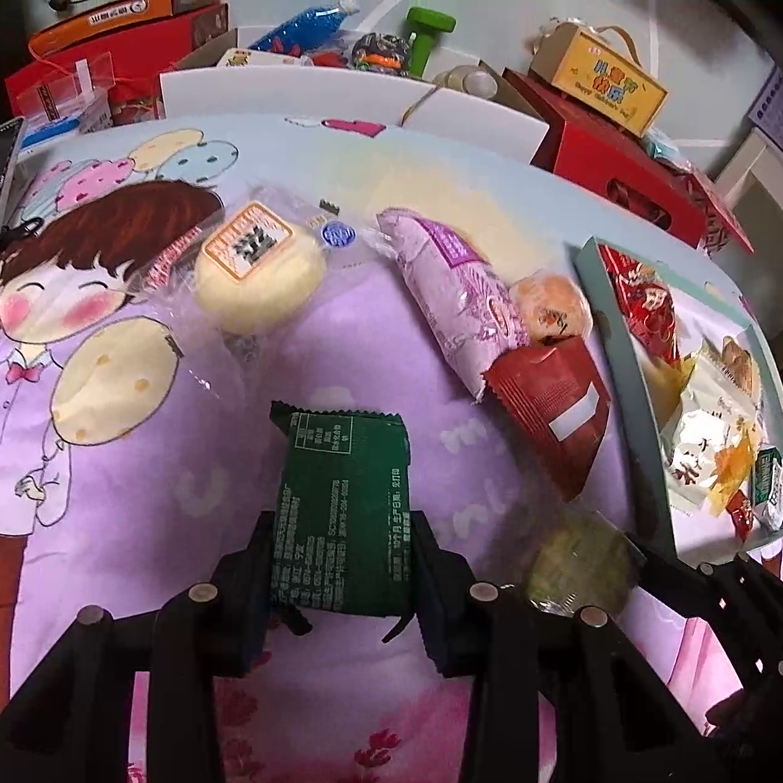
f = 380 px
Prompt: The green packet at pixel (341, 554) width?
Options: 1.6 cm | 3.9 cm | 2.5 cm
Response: 3.9 cm

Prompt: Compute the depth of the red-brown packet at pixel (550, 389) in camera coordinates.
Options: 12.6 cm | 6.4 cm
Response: 12.6 cm

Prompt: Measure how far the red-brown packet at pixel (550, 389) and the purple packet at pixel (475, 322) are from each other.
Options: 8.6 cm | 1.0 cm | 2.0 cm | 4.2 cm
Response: 4.2 cm

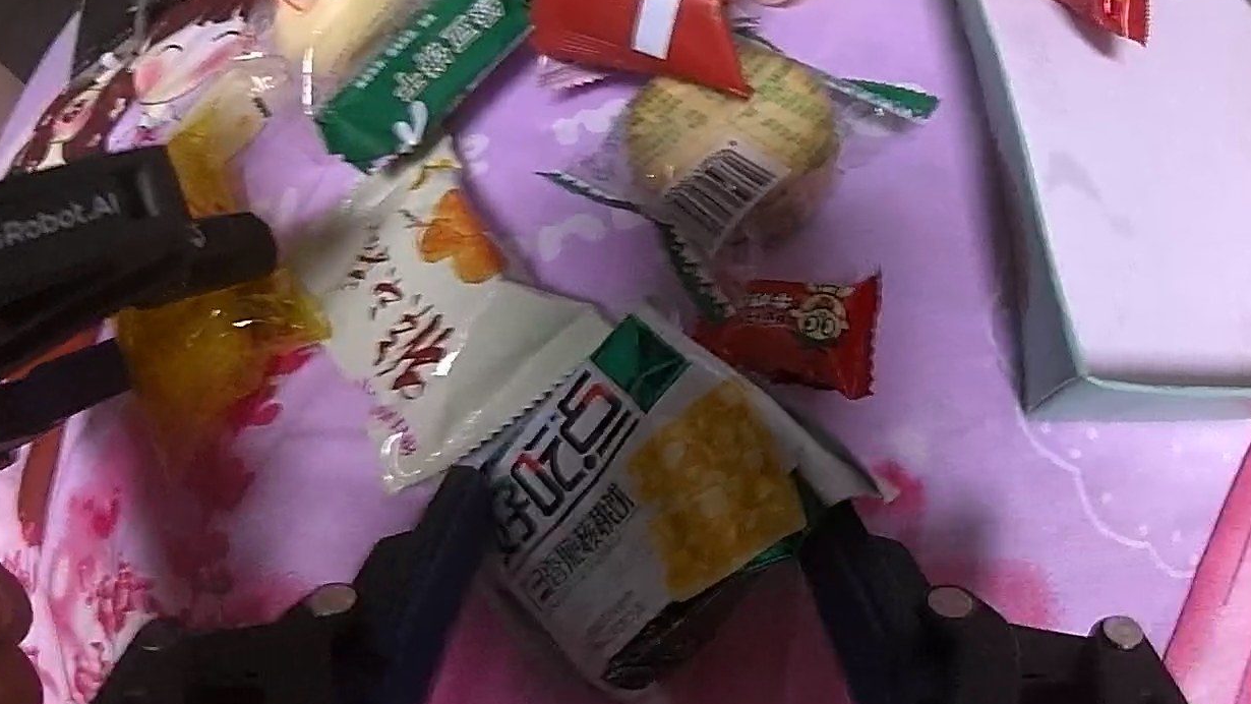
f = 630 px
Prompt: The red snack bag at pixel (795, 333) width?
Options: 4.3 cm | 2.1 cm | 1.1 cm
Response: 2.1 cm

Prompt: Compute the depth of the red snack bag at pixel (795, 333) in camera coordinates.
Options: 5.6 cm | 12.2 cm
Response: 12.2 cm

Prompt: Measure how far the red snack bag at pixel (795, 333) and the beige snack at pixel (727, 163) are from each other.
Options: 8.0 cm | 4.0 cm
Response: 4.0 cm

